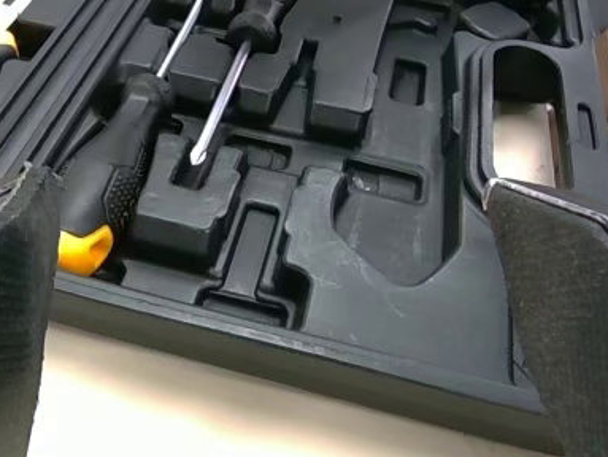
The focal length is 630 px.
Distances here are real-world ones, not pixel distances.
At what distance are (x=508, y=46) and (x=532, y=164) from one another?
0.047 metres

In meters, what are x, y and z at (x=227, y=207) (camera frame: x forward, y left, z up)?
(0.196, 0.024, 0.007)

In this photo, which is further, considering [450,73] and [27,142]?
[450,73]

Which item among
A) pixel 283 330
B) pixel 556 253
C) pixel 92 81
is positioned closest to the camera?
pixel 556 253

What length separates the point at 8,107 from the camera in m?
0.202

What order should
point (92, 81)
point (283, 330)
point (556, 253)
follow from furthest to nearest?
point (92, 81) > point (283, 330) > point (556, 253)

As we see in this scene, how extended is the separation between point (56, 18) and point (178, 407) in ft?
0.527

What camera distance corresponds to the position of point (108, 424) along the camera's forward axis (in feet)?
0.568

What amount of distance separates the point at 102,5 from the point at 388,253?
15.0 centimetres

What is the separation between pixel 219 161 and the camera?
0.209 meters

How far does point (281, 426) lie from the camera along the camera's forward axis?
179mm

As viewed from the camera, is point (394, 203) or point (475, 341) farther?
point (394, 203)

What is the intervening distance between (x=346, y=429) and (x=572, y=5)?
0.209 metres

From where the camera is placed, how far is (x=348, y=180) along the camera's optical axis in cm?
23.5

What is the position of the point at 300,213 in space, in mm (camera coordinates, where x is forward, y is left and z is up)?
(199, 1, 5)

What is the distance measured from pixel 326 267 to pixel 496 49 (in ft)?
0.414

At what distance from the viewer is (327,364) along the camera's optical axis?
0.161m

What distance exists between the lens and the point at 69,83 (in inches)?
8.36

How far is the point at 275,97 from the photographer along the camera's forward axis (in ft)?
0.773

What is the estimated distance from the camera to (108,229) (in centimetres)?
18.3

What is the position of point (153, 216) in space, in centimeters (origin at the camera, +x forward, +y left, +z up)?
(18.8, 4.6, 0.4)

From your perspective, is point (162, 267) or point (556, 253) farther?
point (162, 267)

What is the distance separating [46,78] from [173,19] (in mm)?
79
